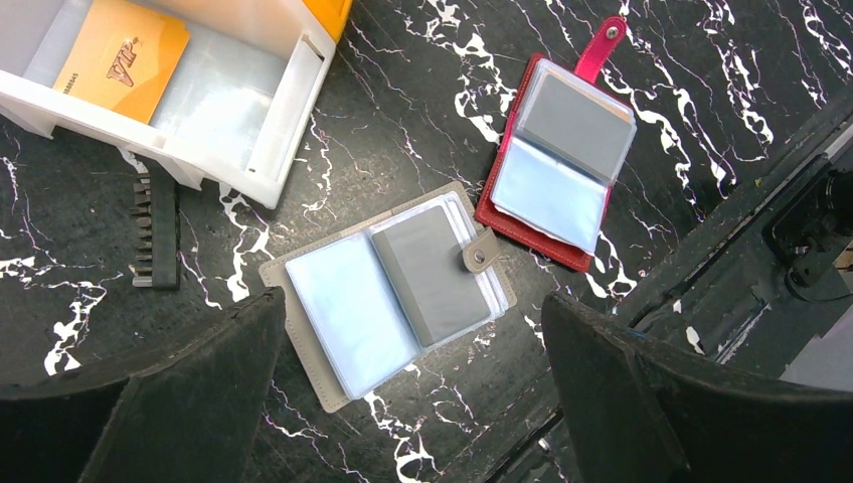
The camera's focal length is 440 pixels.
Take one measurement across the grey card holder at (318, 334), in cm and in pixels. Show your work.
Real size ~ 15.1 cm
Edges: (291, 341), (496, 243)
Size in pixels = sqrt((496 - 291)**2 + (341 - 243)**2) = 227 px
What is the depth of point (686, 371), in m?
0.076
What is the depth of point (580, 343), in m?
0.114
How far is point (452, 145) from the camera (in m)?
0.337
